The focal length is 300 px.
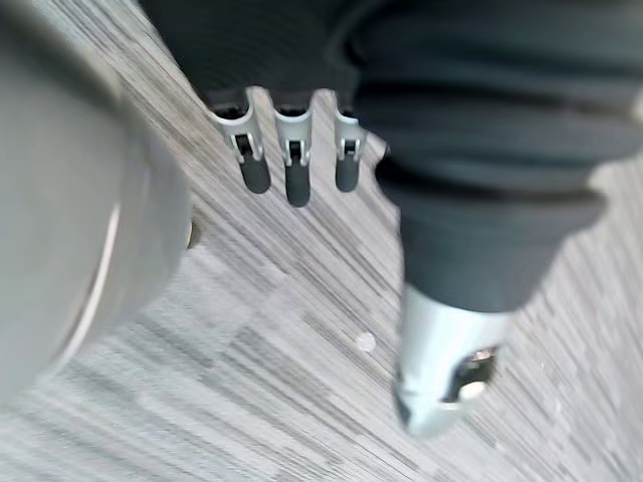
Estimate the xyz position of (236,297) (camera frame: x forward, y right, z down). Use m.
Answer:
(0.566, -0.176, 0.091)

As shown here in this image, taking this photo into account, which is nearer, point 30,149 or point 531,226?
point 531,226

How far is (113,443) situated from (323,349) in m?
0.386

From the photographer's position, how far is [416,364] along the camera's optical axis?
3.53 inches

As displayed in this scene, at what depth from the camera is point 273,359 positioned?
0.607 m

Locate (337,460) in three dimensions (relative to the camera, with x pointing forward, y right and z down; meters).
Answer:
(0.691, 0.014, 0.481)

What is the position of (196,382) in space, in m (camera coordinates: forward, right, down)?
(0.536, -0.237, 0.235)

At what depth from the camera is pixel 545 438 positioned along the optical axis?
1.179m

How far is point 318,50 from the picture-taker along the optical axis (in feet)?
0.234

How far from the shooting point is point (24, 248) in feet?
0.420

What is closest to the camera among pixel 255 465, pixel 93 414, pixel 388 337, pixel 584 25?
pixel 584 25

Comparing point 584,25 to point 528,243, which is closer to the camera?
point 584,25

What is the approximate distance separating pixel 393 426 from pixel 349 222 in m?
0.531

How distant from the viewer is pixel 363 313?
28.21 inches

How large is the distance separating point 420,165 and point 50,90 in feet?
0.527

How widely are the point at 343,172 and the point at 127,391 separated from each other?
53.1 centimetres

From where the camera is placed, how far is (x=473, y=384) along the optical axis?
0.087 metres

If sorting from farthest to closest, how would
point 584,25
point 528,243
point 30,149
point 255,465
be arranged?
1. point 255,465
2. point 30,149
3. point 528,243
4. point 584,25

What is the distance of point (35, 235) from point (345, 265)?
581 mm

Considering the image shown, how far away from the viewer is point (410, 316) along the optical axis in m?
0.088

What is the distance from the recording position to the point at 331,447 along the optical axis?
0.682m

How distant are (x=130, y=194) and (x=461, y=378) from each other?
0.214 metres

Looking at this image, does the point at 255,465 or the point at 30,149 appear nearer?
the point at 30,149
